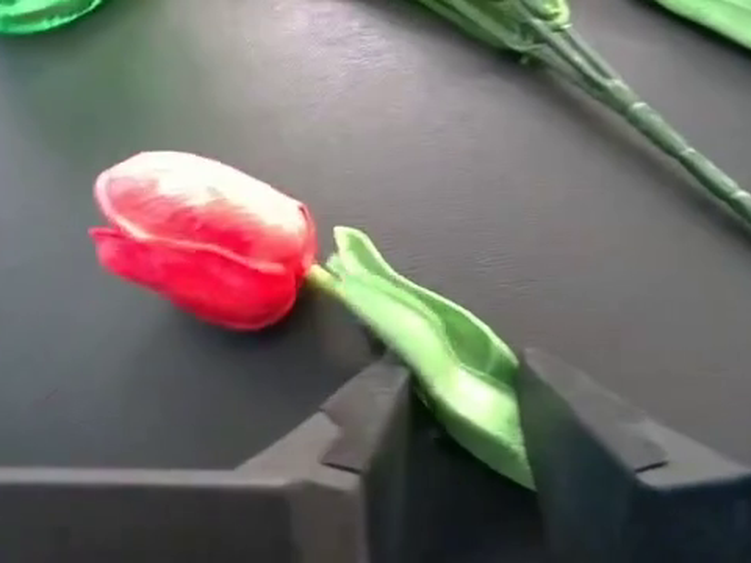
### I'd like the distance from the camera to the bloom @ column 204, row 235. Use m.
0.098 meters

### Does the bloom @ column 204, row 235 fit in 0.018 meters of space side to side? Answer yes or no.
No

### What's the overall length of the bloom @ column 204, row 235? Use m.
0.045 meters

